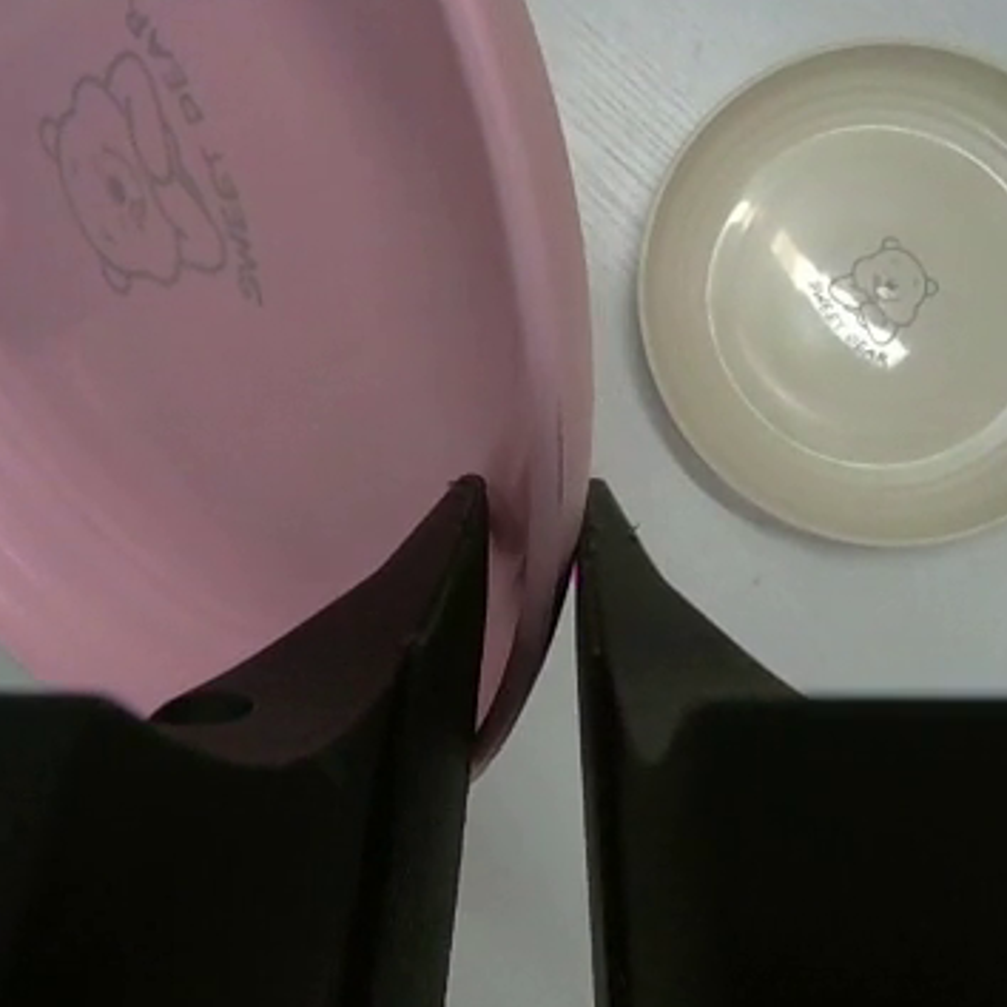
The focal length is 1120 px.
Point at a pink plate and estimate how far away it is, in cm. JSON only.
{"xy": [109, 64], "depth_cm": 16.9}
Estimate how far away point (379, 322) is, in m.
0.160
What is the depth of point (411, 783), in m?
0.081
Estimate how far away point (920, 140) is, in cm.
45.7
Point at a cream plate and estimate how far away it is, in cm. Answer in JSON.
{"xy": [894, 277], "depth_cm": 45.5}
